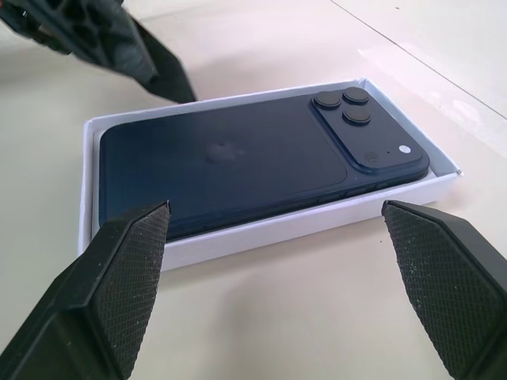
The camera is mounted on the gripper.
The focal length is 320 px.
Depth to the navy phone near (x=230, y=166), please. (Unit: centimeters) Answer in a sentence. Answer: The range from the camera to the navy phone near (x=230, y=166) is 15.6 cm.
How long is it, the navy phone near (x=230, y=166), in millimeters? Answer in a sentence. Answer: Along its longest axis, the navy phone near (x=230, y=166) measures 165 mm.
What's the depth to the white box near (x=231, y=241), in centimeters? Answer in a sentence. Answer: In this image, the depth of the white box near (x=231, y=241) is roughly 14.0 cm.
